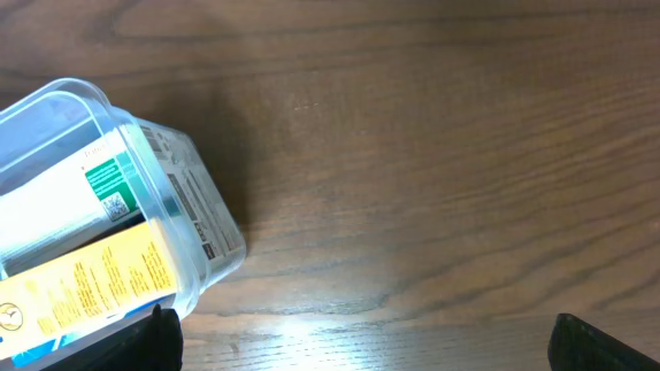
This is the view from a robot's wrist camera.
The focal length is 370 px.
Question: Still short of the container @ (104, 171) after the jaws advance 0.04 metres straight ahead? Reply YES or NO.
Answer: YES

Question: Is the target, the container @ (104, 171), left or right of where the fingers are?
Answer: left

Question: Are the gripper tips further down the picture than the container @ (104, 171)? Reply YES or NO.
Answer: YES

